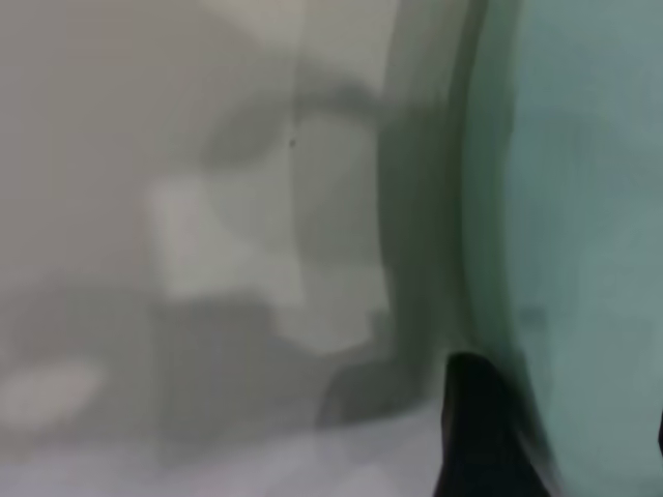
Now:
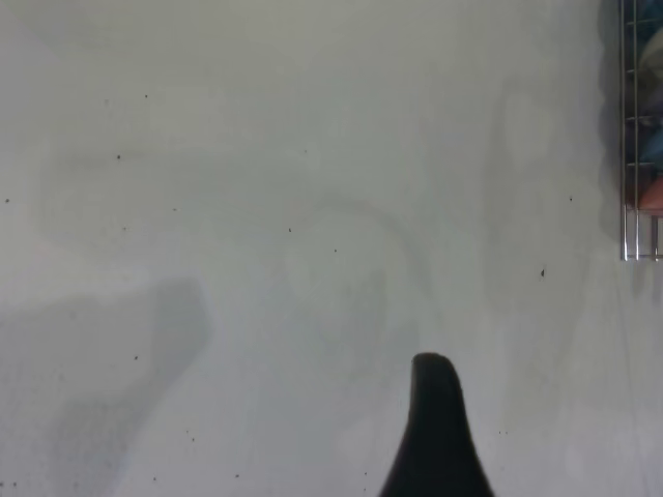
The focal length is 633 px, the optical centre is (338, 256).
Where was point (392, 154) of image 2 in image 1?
out of view
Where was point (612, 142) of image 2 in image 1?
out of view
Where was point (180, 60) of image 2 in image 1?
out of view
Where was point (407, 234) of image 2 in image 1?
out of view
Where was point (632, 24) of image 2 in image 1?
out of view
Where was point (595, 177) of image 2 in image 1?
out of view
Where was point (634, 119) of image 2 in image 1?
out of view
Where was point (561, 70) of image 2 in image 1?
out of view
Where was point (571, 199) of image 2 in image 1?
out of view
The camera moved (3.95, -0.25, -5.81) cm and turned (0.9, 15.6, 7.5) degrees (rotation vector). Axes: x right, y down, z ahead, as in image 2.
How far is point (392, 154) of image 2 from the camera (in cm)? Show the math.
In image 1: out of view, so can't triangulate
Depth by eye ≈ 27.2 cm
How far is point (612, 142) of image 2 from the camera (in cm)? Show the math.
In image 1: out of view, so can't triangulate
Depth by eye ≈ 47.9 cm
